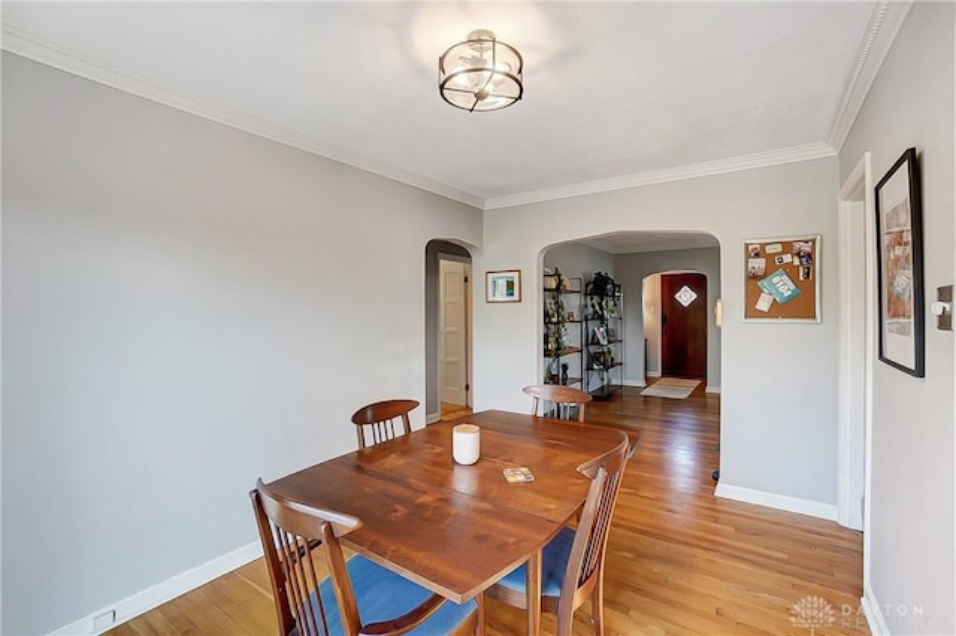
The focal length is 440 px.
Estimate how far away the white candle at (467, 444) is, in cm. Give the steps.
Opposite edges: (466, 423), (466, 465)
Actual size ~ 17.2 cm
Apparent size = 465 - 423 = 42 px
Depth = focal length * actual size / apparent size = 440 * 17.2 / 42 = 180.2 cm
